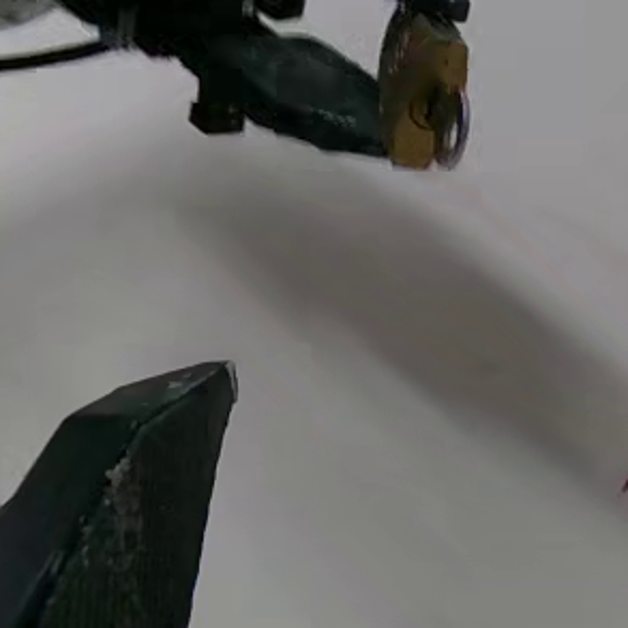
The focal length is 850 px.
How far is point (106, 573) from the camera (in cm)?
6.6
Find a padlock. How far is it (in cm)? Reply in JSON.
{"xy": [421, 84], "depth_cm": 15.5}
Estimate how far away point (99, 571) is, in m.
0.07
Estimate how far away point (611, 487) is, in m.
0.21
